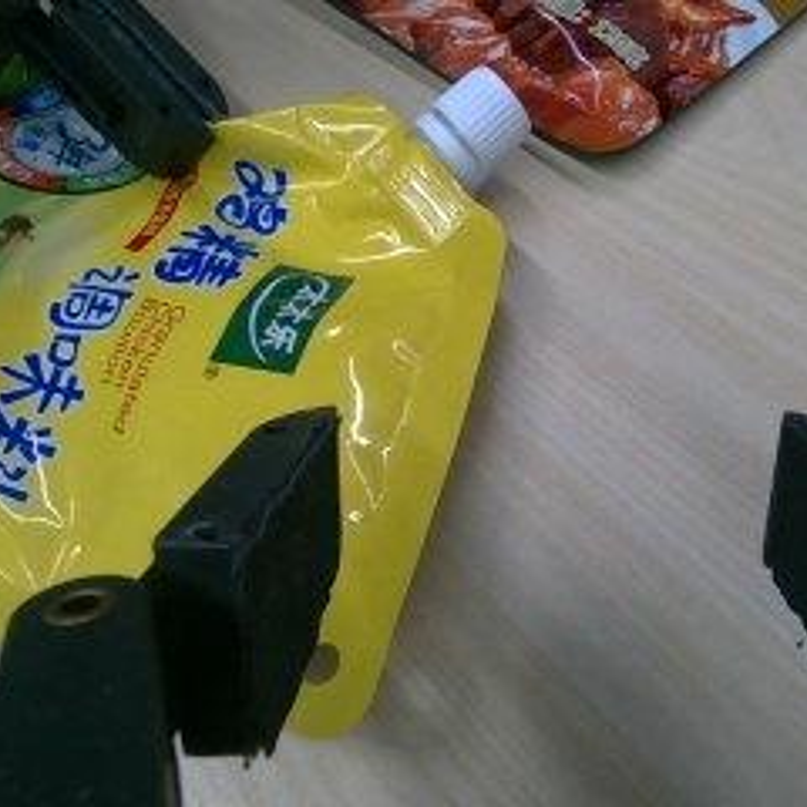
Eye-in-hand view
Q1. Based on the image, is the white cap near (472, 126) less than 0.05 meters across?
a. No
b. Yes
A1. b

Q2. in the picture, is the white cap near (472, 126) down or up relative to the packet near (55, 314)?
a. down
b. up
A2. b

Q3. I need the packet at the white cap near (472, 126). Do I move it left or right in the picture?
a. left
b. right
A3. b

